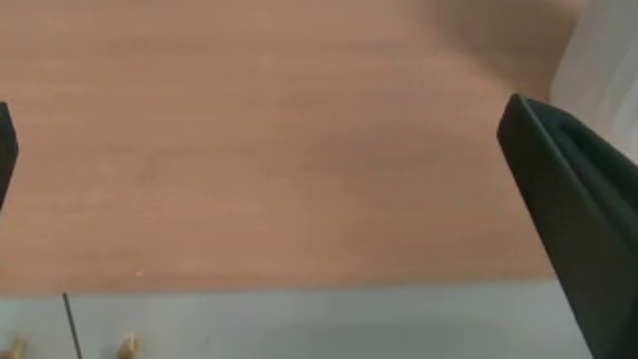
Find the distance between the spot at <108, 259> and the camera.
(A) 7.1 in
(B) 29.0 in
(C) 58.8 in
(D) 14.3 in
(D)
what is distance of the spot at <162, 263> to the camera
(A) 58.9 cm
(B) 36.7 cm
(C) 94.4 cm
(B)
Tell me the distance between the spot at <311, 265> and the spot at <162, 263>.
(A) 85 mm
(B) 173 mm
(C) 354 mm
(A)
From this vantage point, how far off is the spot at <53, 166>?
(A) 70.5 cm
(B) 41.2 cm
(B)
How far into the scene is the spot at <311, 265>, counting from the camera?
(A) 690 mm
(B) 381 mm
(B)
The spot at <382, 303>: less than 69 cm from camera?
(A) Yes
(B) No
(A)
